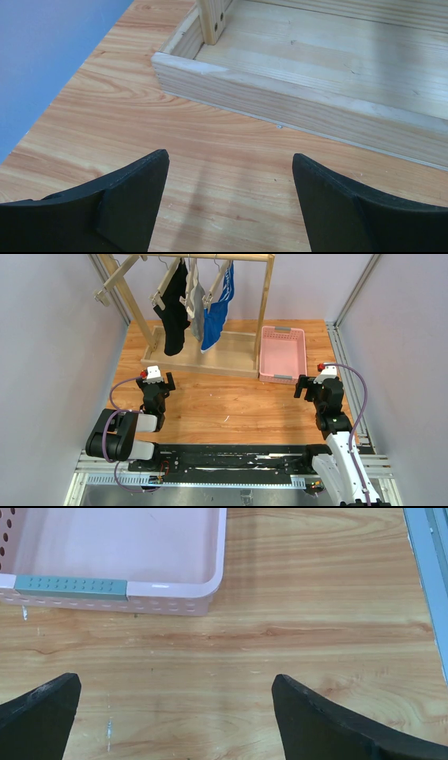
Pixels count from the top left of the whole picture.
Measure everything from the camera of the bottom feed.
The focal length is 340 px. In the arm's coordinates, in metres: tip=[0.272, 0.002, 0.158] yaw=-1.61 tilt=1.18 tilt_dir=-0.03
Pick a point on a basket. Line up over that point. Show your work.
Basket: at (217, 545)
Where the gripper would land: (187, 713)
Error right in the image: about 0.025 m
Error up in the image: about 0.107 m
Image right, in the arm's axes = (cos(yaw), sin(yaw)) = (cos(-1.61), sin(-1.61)) = (-0.039, -0.999)
Image up, in the arm's axes = (-sin(yaw), cos(yaw)) = (0.999, -0.039)
Move = error right * image right + error up * image up = 0.025 * (-0.039, -0.999) + 0.107 * (0.999, -0.039) = (0.106, -0.029) m
Goal = tip + move = (0.272, 0.002) + (0.106, -0.029) = (0.378, -0.027) m
Distance to move = sqrt(0.106^2 + (-0.029)^2) = 0.110 m
Lined up already (within 0.02 m)? 0.110 >= 0.02, so no
